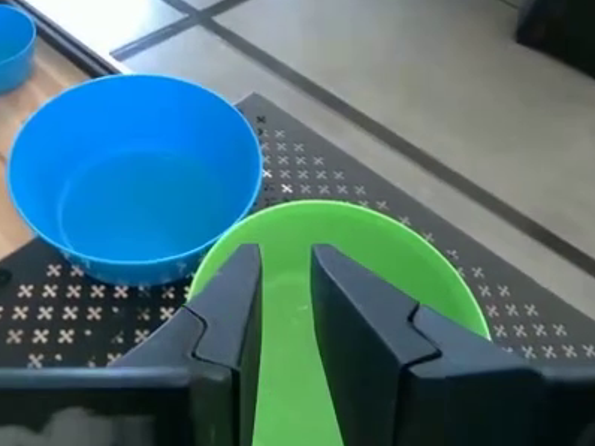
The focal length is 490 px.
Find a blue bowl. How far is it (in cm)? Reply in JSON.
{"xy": [139, 174], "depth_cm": 27.9}
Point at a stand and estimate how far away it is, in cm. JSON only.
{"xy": [522, 301], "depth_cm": 26.2}
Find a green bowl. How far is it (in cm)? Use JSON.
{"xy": [287, 318], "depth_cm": 23.2}
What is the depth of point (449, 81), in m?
2.071
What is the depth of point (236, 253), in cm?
9.9
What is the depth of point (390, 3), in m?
2.405
